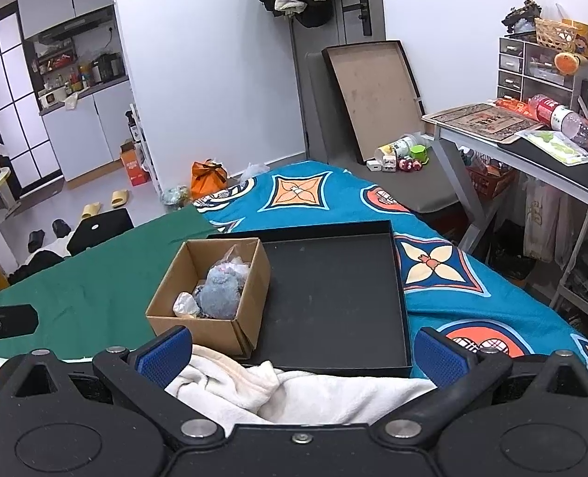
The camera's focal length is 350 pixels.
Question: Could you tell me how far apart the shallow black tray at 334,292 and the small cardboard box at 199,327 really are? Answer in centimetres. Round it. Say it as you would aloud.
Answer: Twenty-four centimetres

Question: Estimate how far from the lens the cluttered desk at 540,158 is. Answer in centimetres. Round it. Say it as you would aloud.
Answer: Forty-three centimetres

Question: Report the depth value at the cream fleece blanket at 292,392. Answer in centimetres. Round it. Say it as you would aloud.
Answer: Forty centimetres

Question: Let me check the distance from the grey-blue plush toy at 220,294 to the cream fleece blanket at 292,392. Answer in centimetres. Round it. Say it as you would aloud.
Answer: Nineteen centimetres

